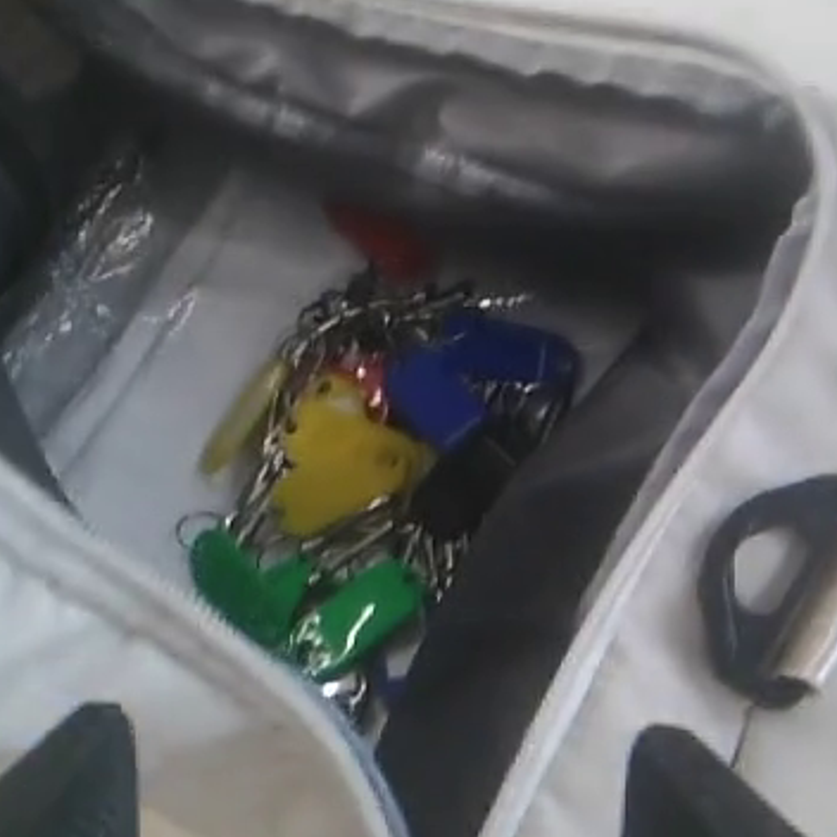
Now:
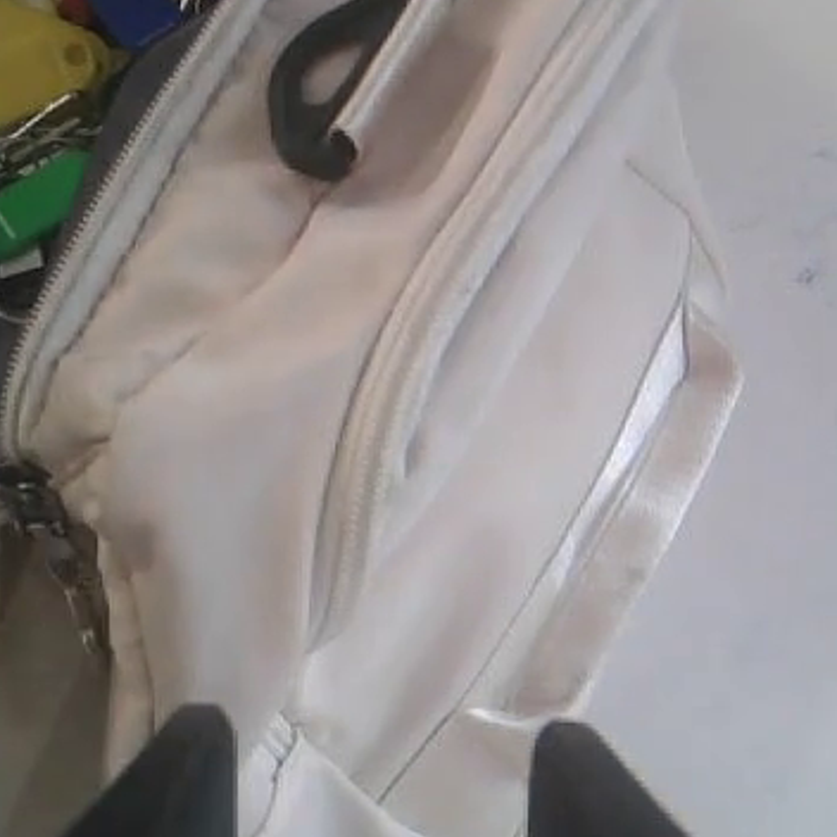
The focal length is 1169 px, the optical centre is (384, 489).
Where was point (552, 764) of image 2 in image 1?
on the gripper
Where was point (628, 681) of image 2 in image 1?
hidden
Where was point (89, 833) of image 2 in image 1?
on the gripper
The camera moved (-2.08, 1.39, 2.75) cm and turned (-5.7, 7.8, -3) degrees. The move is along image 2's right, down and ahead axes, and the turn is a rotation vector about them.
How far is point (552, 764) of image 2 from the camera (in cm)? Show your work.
In image 1: it moves with the camera, so can't triangulate
Estimated depth ≈ 10.6 cm
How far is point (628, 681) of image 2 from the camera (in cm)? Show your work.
In image 1: hidden, so can't triangulate
Estimated depth ≈ 36.7 cm
